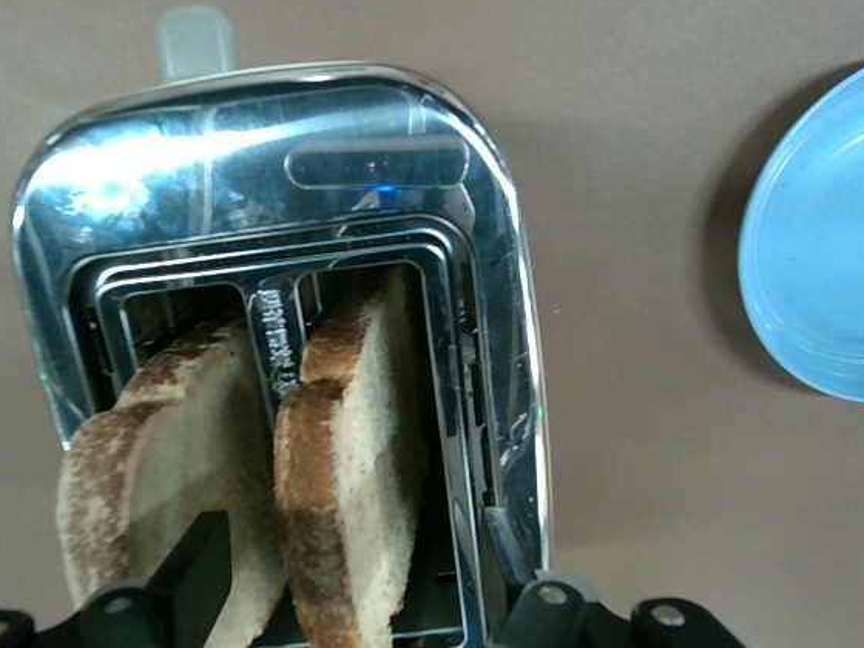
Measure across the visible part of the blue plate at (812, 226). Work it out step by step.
Physical span ≈ 15.7 cm
Opposite edges: (810, 108), (810, 384)
Span in pixels = 384 − 108 = 276 px
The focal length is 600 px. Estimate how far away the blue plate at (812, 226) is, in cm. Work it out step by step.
Distance = focal length × physical span / span in pixels = 600 × 15.7 / 276 = 34.1 cm
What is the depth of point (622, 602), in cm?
41.7
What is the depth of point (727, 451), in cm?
38.3
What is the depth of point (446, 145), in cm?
15.8
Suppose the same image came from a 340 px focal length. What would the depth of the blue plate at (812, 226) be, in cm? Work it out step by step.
Distance = focal length × physical span / span in pixels = 340 × 15.7 / 276 = 19.3 cm
